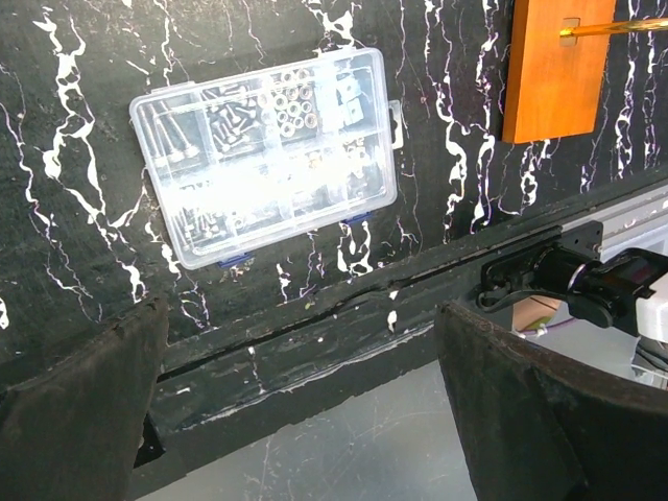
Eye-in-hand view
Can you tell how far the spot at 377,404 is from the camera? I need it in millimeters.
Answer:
Roughly 559 millimeters from the viewpoint.
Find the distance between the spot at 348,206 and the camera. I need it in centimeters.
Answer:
It's 39.9 centimeters away.
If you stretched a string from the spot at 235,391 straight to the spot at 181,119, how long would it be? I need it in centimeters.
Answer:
The distance is about 28.4 centimeters.
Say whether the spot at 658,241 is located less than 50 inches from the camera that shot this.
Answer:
yes
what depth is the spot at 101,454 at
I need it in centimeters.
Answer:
Estimated at 9.9 centimeters.
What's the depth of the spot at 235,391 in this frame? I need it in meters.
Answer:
Close to 0.467 meters.
